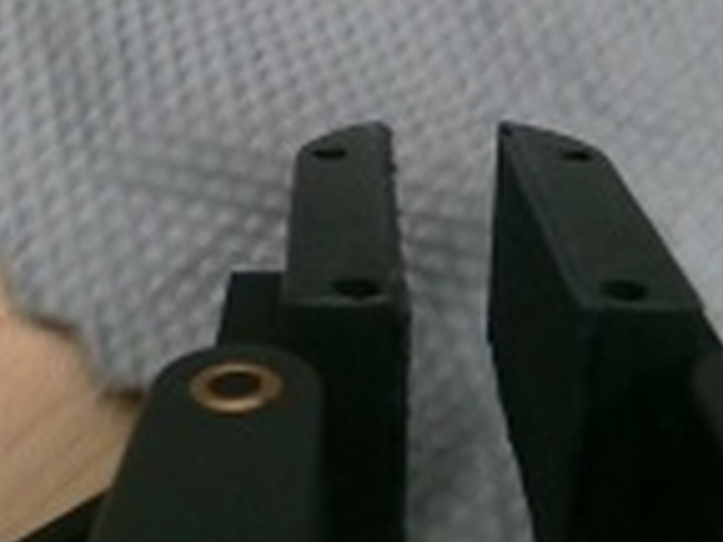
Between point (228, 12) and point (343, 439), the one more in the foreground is point (343, 439).
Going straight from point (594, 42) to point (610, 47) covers 0.2 centimeters.
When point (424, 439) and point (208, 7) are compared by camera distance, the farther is point (208, 7).
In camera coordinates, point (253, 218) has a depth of 12.0 centimeters.
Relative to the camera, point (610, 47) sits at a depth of 14.3 centimeters.
